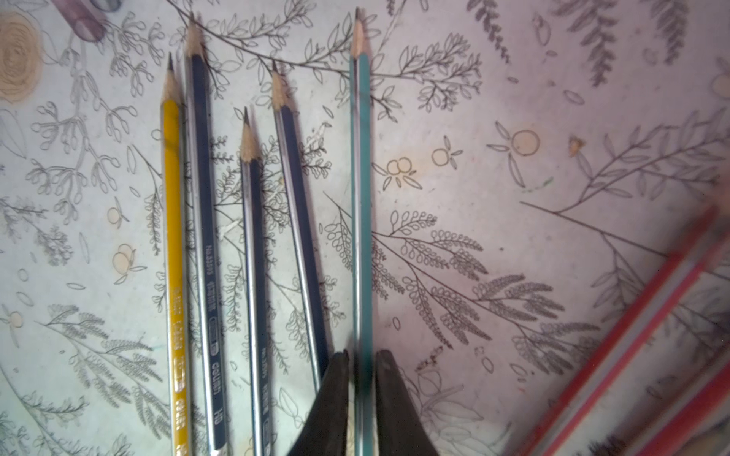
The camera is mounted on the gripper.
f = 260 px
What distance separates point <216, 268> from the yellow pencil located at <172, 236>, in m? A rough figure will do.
0.02 m
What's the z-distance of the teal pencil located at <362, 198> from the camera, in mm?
94 mm
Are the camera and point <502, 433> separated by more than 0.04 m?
Yes
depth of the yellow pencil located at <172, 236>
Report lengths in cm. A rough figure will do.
10 cm
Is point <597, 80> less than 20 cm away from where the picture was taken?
Yes
